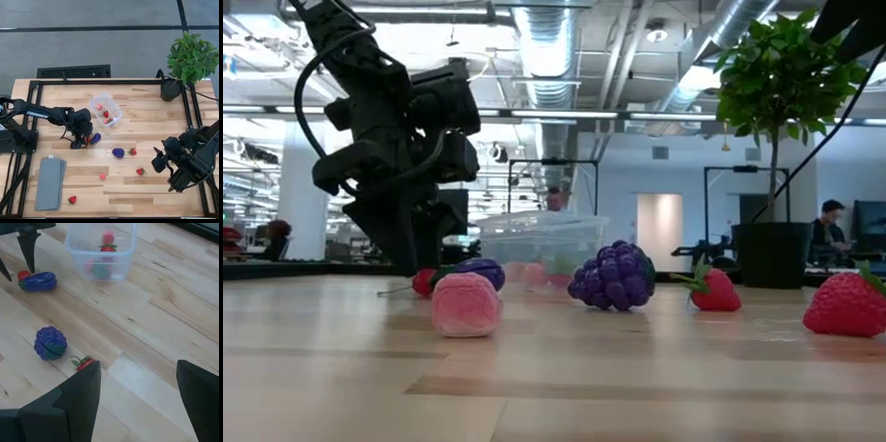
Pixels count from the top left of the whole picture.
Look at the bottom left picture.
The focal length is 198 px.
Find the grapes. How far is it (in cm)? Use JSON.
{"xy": [50, 342], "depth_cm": 29.4}
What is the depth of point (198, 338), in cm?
35.0
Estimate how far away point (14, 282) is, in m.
0.413
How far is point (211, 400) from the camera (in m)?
0.071
